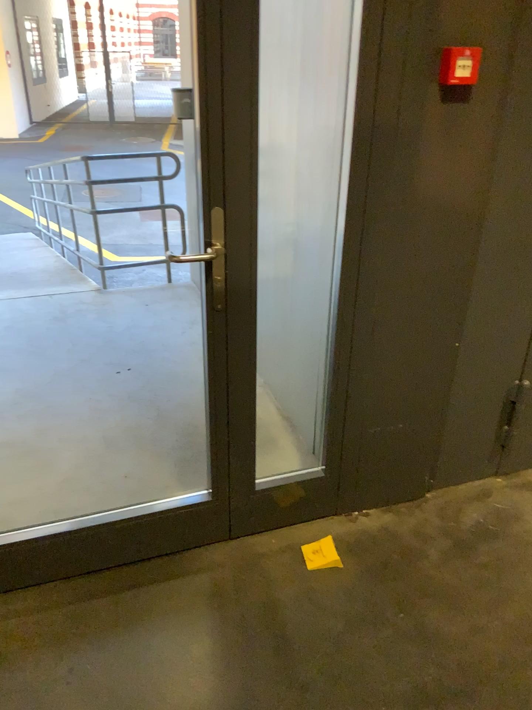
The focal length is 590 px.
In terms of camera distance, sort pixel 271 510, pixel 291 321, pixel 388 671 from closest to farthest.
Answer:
pixel 388 671 → pixel 271 510 → pixel 291 321

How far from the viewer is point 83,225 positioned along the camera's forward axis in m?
3.51

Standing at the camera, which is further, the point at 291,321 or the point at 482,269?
the point at 291,321

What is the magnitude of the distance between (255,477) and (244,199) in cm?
97

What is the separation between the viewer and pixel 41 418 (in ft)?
8.82

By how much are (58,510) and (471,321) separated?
1621 mm

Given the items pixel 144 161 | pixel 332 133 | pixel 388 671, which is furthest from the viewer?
pixel 144 161

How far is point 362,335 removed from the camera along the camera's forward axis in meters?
1.85

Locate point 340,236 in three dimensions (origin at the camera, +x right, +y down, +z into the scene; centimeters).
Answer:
(22, -32, 168)

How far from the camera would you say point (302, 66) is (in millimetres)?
2004

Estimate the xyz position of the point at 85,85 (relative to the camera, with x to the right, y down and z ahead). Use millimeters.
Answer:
(-1020, -1488, 3357)

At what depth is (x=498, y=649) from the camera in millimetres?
1701

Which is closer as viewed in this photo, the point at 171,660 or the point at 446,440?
the point at 171,660

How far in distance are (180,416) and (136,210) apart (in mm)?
1637

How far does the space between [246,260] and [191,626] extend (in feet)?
3.54

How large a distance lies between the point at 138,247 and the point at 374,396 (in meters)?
2.33

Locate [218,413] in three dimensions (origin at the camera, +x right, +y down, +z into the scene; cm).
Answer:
(-14, 20, 181)

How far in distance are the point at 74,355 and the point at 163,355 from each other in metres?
0.48

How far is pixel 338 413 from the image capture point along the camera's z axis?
1.96m

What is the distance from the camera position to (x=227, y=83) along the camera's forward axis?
1385mm

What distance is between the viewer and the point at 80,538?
184cm

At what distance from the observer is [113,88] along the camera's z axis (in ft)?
11.1

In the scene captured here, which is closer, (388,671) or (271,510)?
(388,671)
